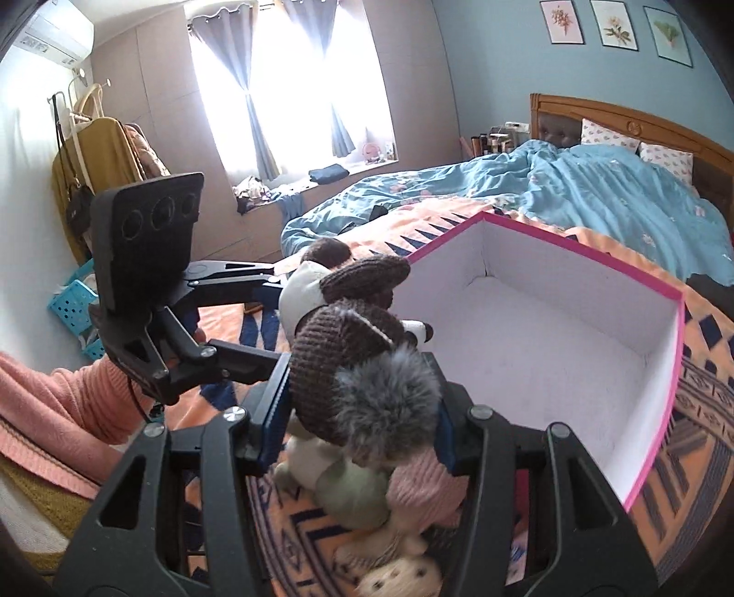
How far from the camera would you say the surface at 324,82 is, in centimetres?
206.1 cm

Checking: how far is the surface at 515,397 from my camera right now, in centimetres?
23.5 cm

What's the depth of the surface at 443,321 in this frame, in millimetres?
343 mm

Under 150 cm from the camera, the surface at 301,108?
nope

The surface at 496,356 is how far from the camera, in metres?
0.283 m

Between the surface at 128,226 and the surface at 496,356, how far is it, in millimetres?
345 mm

